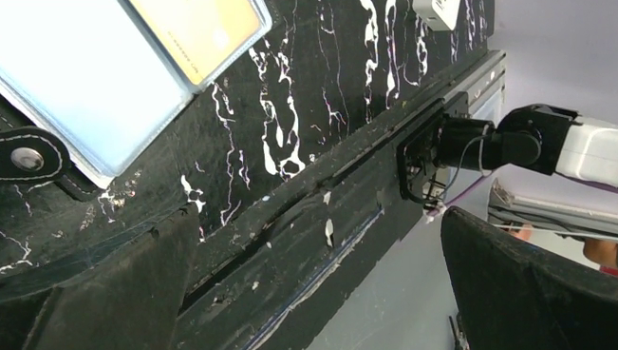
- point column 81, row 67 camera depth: 0.172 metres
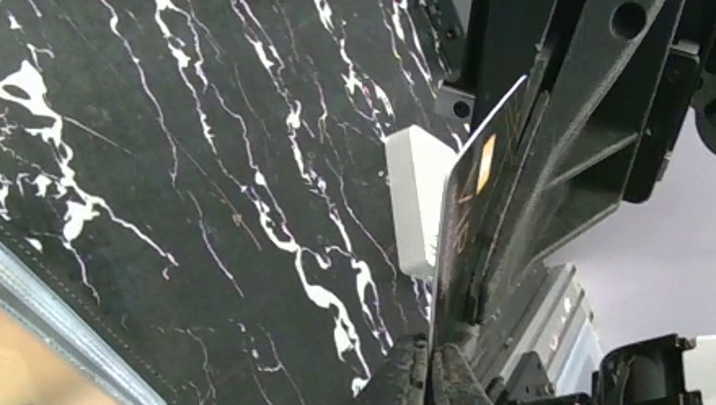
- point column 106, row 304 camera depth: 0.278 metres
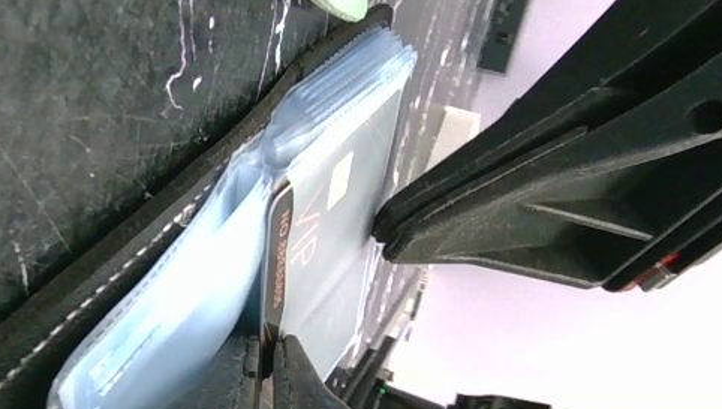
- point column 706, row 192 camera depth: 0.190 metres
